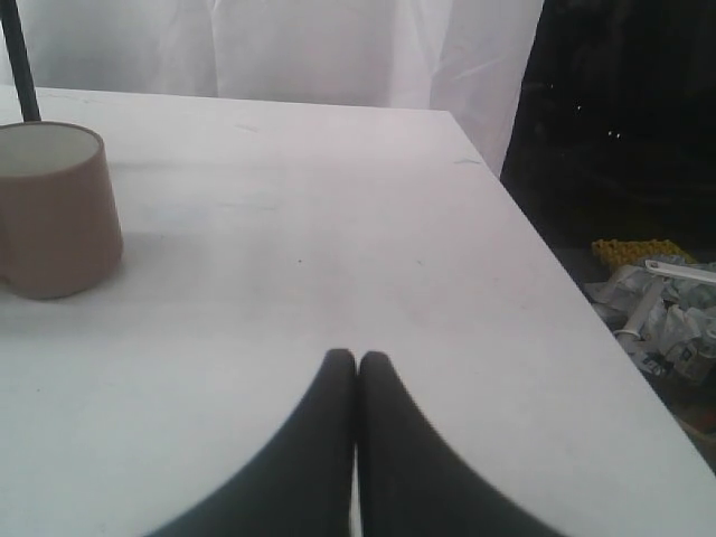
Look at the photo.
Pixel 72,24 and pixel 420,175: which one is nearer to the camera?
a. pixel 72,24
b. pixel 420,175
b

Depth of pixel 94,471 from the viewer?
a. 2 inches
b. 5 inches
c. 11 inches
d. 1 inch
c

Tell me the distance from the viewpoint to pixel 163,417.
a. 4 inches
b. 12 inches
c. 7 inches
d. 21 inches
b

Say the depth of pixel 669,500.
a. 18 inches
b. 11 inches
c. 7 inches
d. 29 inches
b

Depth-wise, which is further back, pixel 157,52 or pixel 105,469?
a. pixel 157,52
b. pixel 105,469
a

